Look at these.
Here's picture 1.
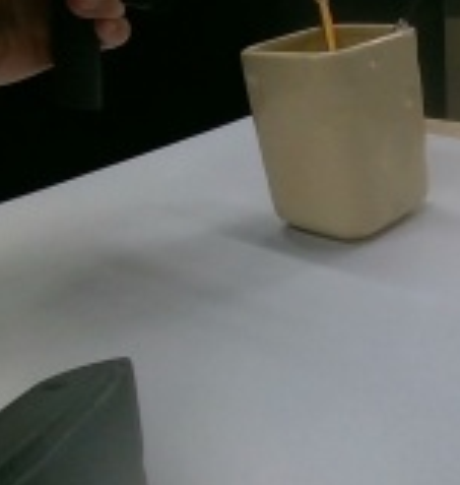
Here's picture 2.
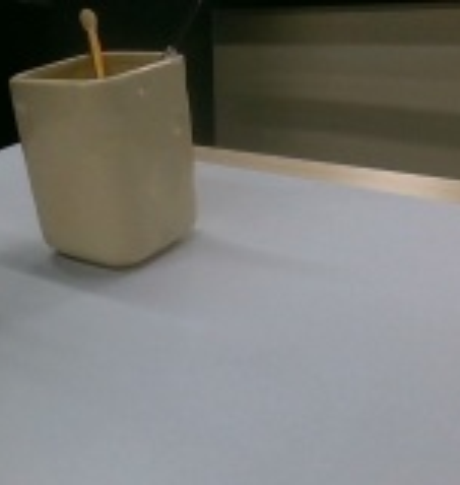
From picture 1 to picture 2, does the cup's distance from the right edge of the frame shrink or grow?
grow
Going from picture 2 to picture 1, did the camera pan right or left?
left
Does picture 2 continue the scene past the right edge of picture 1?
yes
